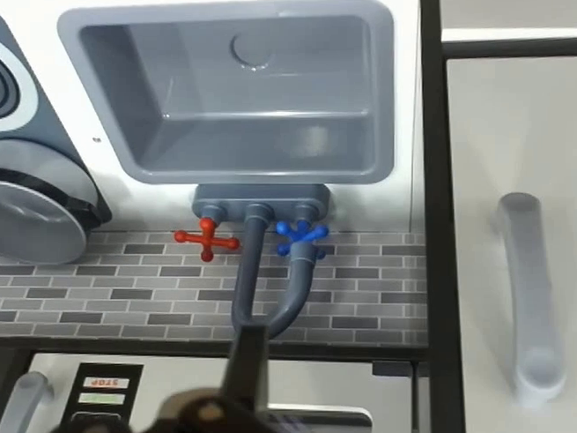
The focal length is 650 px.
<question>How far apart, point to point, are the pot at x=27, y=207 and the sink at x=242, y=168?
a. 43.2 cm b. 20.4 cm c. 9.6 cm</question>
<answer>b</answer>
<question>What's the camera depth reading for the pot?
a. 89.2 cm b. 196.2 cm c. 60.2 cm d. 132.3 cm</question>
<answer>c</answer>
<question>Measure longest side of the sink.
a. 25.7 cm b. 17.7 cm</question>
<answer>a</answer>
